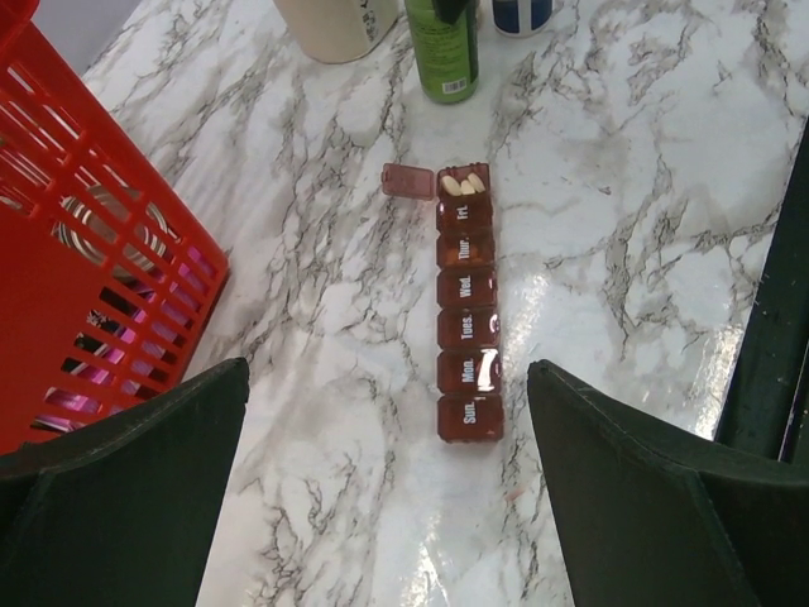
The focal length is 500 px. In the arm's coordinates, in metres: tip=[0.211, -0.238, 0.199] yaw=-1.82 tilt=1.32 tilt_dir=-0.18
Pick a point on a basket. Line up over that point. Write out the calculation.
Basket: at (76, 253)
Going straight down, the gripper lands at: (472, 460)
Gap right in the image: about -0.188 m
Gap up in the image: about 0.093 m
Image right, in the arm's axes = (cos(yaw), sin(yaw)) = (cos(-1.82), sin(-1.82)) = (-0.247, -0.969)
Image up, in the arm's axes = (-sin(yaw), cos(yaw)) = (0.969, -0.247)
Move = gap right * image right + gap up * image up = -0.188 * (-0.247, -0.969) + 0.093 * (0.969, -0.247) = (0.137, 0.159) m
New position = tip + move = (0.211, -0.238) + (0.137, 0.159) = (0.348, -0.079) m
Distance to move = sqrt(0.137^2 + 0.159^2) = 0.210 m
Lined up before the move (within 0.02 m)? 0.210 >= 0.02, so no
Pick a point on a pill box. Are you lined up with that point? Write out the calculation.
Pill box: at (465, 329)
Going straight down, the gripper lands at: (472, 460)
Gap right in the image: about 0.003 m
Gap up in the image: about 0.076 m
Image right, in the arm's axes = (cos(yaw), sin(yaw)) = (cos(-1.82), sin(-1.82)) = (-0.247, -0.969)
Image up, in the arm's axes = (-sin(yaw), cos(yaw)) = (0.969, -0.247)
Move = gap right * image right + gap up * image up = 0.003 * (-0.247, -0.969) + 0.076 * (0.969, -0.247) = (0.073, -0.022) m
New position = tip + move = (0.211, -0.238) + (0.073, -0.022) = (0.284, -0.260) m
Distance to move = sqrt(0.073^2 + (-0.022)^2) = 0.076 m
Lined up (within 0.02 m)? 0.076 >= 0.02, so no
